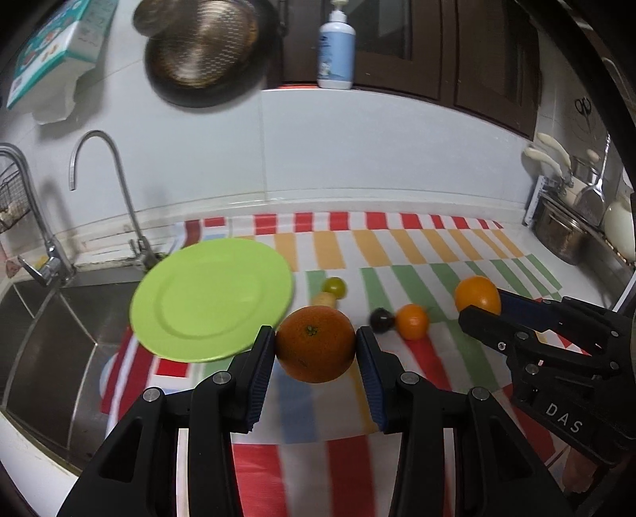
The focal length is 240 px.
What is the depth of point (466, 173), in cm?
43.9
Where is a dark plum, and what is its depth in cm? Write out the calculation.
Pixel: (381, 320)
Opposite edges: (375, 308), (387, 331)
Span in pixels = √((387 - 375)² + (331 - 308)²) = 26 px
True span ≈ 2.8 cm
Depth = focal length × true span / span in pixels = 240 × 2.8 / 26 = 25.8 cm
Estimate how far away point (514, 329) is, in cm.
9.9
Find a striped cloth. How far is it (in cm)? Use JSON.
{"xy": [397, 247], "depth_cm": 39.5}
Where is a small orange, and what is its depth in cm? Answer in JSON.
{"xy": [412, 321], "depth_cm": 23.3}
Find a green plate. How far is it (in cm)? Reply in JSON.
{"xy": [210, 296], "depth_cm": 29.1}
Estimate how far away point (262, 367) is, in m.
0.09
